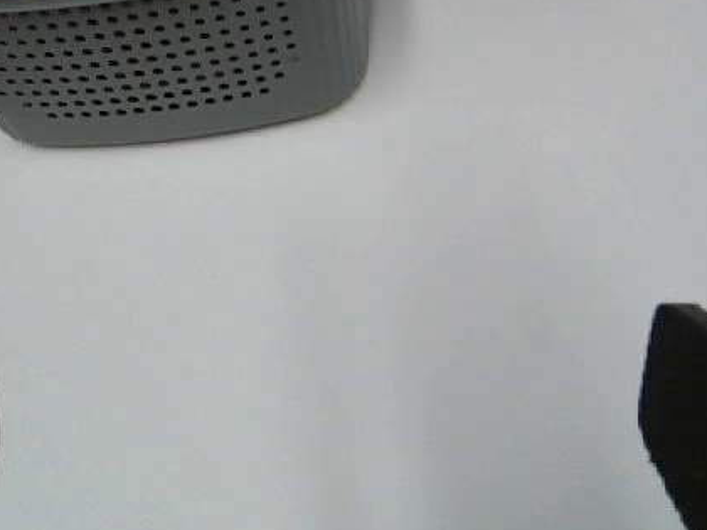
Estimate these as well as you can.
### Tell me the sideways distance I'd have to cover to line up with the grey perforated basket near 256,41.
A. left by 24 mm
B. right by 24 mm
A

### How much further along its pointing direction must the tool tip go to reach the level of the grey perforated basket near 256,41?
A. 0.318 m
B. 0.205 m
A

